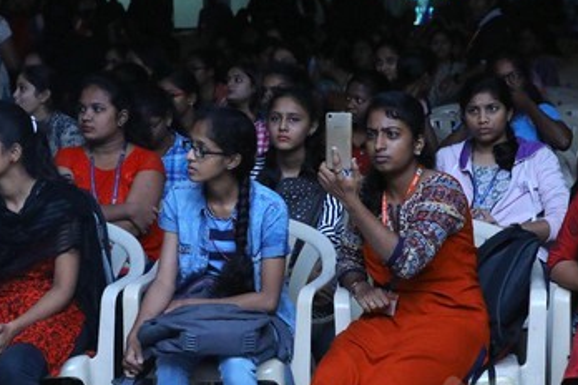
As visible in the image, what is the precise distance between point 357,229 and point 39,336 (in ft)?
2.79

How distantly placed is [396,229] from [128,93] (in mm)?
1421

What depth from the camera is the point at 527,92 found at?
5559 millimetres

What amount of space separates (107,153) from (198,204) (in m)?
0.78

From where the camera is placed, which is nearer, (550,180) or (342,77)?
(550,180)

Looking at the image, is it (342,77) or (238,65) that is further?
(342,77)

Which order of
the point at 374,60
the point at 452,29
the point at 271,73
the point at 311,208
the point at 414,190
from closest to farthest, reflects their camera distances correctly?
the point at 414,190 < the point at 311,208 < the point at 271,73 < the point at 374,60 < the point at 452,29

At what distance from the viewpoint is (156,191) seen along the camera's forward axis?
4.57 m

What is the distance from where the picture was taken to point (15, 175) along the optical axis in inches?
153

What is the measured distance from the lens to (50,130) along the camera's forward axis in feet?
17.7

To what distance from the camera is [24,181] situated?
3904 mm

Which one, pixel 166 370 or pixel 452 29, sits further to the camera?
pixel 452 29

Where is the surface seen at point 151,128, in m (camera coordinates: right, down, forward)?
(-0.44, -0.21, 4.91)

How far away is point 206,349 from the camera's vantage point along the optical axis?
144 inches

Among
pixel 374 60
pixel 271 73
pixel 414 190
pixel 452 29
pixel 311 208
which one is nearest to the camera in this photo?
pixel 414 190

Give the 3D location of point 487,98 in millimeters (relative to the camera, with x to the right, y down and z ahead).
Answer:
(591, -279, 4566)

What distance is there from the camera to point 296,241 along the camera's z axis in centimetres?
425

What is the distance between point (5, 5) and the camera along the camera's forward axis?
8858mm

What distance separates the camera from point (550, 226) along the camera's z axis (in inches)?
177

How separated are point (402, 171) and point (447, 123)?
2.69m

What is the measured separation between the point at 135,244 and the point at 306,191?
0.58 metres

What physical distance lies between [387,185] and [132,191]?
109 centimetres

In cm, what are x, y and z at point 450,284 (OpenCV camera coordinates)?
(39, 22, 368)
